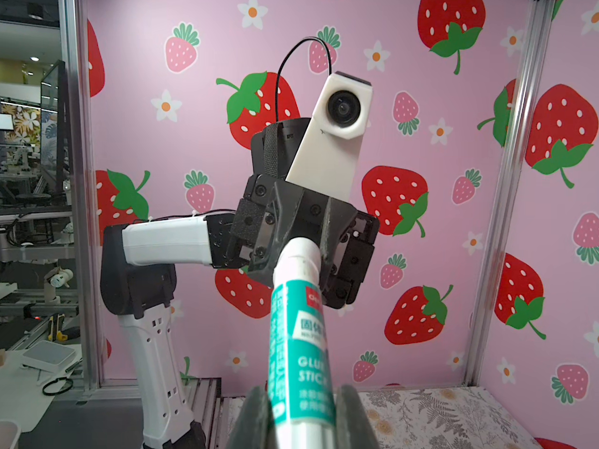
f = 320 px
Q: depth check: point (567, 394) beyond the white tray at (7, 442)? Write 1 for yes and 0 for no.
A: 1
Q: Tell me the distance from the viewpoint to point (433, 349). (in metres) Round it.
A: 0.91 m
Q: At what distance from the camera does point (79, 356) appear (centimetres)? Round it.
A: 86 cm
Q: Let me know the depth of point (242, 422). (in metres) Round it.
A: 0.08 m
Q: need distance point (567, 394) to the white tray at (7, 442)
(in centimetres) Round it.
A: 109 cm
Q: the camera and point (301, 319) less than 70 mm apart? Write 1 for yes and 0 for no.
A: 0
